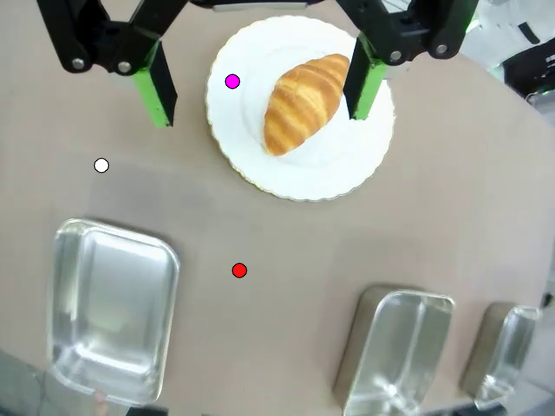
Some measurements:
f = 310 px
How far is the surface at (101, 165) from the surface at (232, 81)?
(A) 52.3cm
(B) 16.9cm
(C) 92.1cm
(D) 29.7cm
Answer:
(B) 16.9cm
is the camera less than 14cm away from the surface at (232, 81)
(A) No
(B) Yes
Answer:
(A) No
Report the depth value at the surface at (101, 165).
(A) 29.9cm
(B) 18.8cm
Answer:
(A) 29.9cm
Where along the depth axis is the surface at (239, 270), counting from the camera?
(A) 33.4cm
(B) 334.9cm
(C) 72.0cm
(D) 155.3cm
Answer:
(A) 33.4cm
